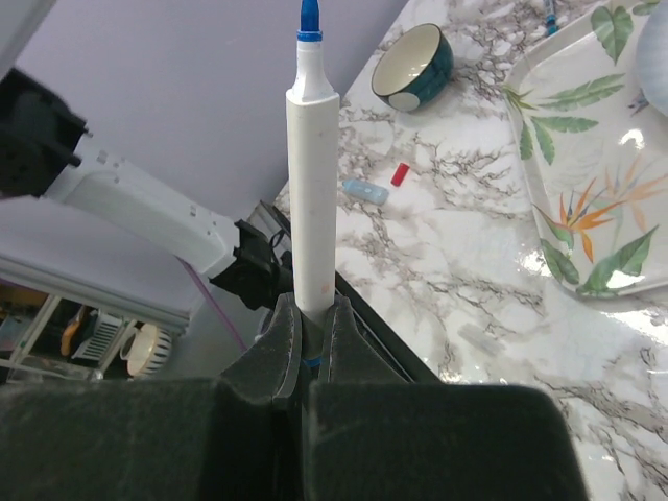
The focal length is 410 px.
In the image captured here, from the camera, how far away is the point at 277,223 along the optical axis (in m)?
0.744

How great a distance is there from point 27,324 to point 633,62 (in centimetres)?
266.5

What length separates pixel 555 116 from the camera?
1.363 feet

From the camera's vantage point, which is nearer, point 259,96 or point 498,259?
point 498,259

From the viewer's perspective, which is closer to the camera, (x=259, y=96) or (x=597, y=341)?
(x=597, y=341)

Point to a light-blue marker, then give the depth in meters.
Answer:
[366, 192], 0.578 meters

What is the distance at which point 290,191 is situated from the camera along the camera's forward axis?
10.5 cm

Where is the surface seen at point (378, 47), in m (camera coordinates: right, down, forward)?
(0.077, -0.379, 0.752)

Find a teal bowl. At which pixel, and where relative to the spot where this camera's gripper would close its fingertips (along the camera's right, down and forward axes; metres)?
(411, 64), offset (0.112, -0.287, 0.428)

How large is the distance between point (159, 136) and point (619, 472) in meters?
0.727

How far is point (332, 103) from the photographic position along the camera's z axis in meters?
0.091

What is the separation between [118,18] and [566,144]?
0.622 meters

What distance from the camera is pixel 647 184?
1.078 feet

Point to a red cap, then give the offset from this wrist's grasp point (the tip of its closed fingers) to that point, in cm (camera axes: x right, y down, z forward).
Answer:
[399, 173], offset (9.0, -12.6, 40.2)

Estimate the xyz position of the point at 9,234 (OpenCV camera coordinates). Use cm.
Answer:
(-52.1, -2.9, 64.5)

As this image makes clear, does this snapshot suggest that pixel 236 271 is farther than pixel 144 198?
Yes

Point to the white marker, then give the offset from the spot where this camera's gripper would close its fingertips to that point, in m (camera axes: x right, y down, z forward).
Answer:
(312, 177), offset (0.000, -0.038, -0.049)

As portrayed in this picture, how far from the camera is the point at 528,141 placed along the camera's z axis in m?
0.423

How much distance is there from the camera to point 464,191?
467 millimetres

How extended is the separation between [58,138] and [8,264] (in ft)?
1.320

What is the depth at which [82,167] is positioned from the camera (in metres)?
0.373
